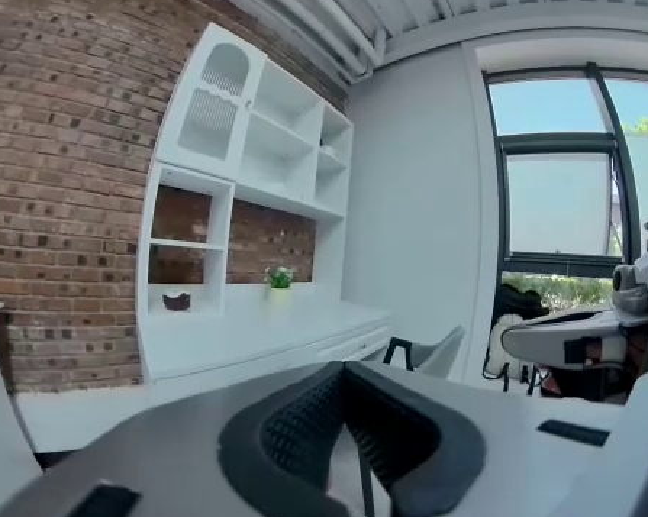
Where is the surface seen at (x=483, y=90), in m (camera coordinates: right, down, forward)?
(1.031, -1.124, 1.015)

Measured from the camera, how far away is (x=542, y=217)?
1059 mm

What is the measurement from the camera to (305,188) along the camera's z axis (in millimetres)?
1113

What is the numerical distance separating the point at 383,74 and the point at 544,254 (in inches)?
73.45

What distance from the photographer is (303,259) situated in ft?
4.997

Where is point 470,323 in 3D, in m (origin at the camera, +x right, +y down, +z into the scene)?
(0.826, 0.376, 1.062)

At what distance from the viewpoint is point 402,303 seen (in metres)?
1.312

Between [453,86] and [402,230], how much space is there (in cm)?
112.4

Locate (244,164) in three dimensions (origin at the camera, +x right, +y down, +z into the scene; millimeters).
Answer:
(-419, -488, 1063)

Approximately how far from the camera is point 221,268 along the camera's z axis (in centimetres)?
79.0

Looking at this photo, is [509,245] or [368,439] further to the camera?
[509,245]

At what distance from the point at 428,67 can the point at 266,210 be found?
1.636m

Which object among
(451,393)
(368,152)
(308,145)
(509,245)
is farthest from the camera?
(368,152)

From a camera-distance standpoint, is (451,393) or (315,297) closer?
(451,393)

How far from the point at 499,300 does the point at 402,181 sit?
98.4cm

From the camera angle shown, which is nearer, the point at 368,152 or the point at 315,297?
the point at 315,297

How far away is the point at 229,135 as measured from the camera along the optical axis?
2.460 ft

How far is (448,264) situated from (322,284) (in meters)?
0.786

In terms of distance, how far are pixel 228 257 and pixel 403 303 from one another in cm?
106.3

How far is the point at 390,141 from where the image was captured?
4.662ft

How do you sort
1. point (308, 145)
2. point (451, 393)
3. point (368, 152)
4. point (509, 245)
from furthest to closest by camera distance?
point (368, 152) → point (509, 245) → point (308, 145) → point (451, 393)

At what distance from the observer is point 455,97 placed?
113.4 cm

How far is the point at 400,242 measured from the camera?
1.340 meters
